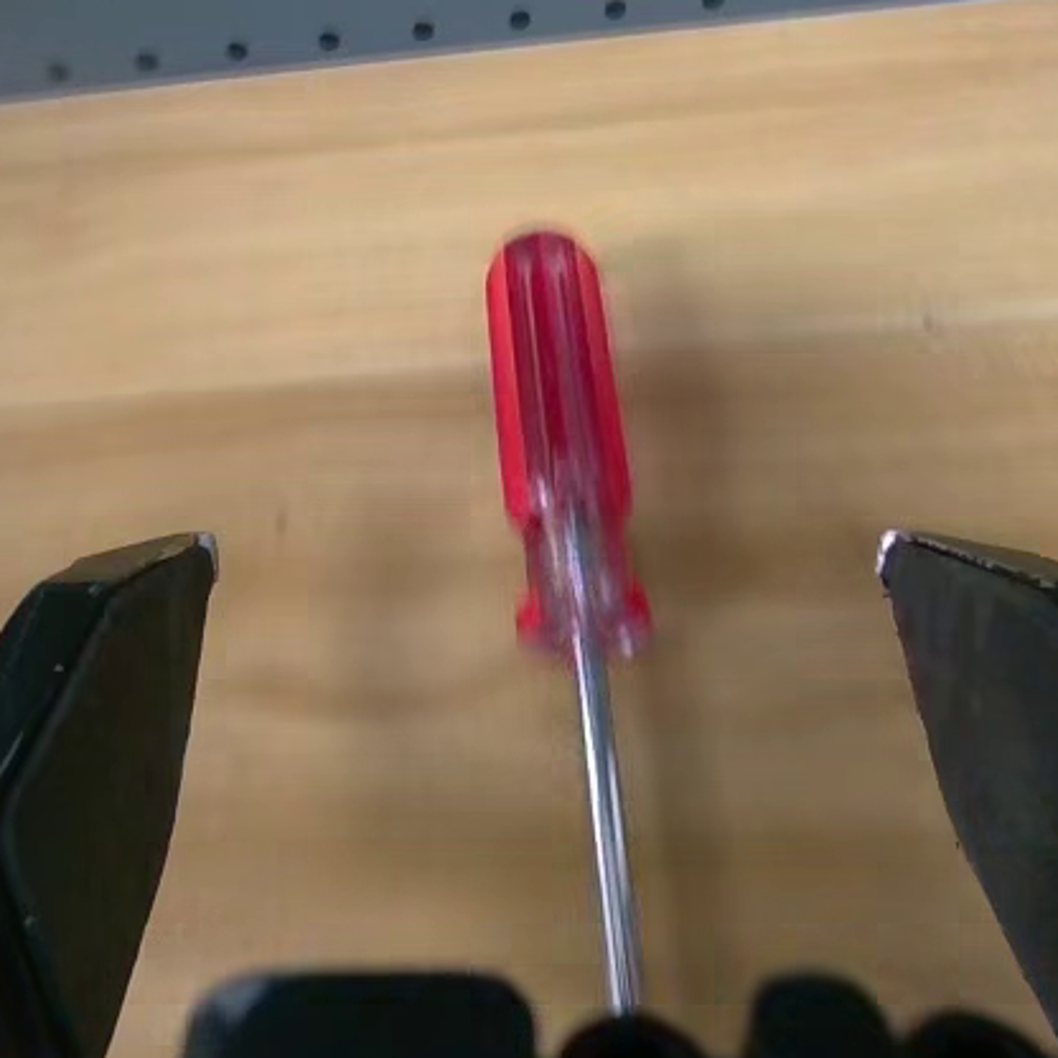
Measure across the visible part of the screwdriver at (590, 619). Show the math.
True size ≈ 2.0 cm
Endpoints: (520, 629), (648, 611)
Size in pixels = sqrt((648 - 520)^2 + (629 - 611)^2) = 129 px
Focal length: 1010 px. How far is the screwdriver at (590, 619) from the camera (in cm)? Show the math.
Depth = focal length * true size / size in pixels = 1010 * 2.0 / 129 = 15.7 cm
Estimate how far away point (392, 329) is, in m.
0.204
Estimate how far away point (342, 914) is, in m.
0.147
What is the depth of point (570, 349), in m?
0.169
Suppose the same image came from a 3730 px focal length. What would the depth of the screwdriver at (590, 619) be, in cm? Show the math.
Depth = focal length * true size / size in pixels = 3730 * 2.0 / 129 = 57.8 cm
